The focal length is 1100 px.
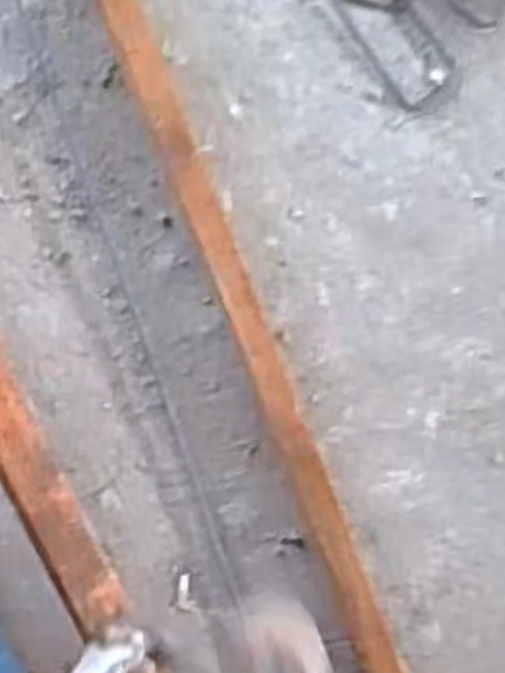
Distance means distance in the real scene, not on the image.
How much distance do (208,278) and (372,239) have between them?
0.711ft

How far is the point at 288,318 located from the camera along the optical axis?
133.5cm

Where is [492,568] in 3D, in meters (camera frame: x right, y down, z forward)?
(0.290, 0.283, 1.358)

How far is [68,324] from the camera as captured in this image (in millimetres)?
1275

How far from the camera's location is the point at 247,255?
1.309 m

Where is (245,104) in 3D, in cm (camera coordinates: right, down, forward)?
(-1.0, -27.8, 135.6)

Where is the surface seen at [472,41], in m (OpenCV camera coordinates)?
(0.269, -0.361, 1.420)

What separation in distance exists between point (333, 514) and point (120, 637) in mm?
663

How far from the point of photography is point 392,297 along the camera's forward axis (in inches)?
54.09

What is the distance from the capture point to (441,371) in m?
1.371

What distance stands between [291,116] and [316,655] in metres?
0.637

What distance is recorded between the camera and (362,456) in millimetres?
1340

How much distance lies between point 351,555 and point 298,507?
80 mm

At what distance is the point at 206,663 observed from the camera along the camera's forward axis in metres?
1.264

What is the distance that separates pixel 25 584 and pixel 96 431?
0.632 feet

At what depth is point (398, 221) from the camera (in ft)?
4.548

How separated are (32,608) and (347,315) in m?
0.512

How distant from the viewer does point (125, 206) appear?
130.5 centimetres
